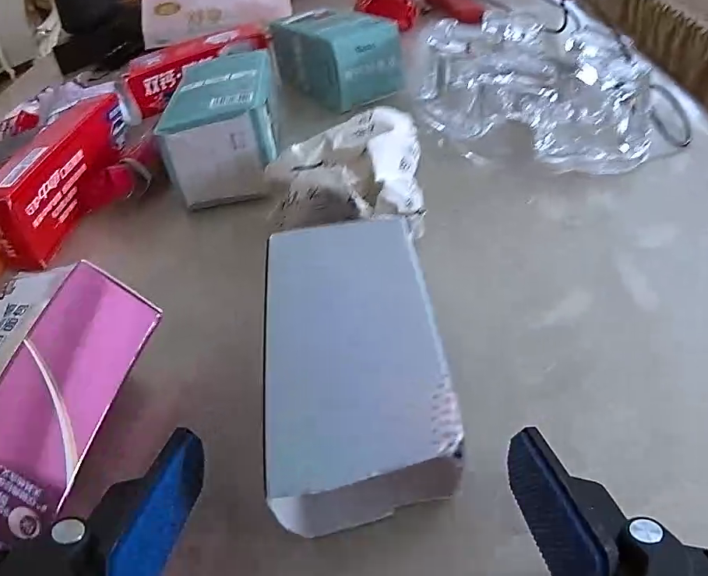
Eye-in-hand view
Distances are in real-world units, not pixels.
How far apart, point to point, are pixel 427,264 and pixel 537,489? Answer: 101 millimeters
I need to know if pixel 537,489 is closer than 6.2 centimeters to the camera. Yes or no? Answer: no
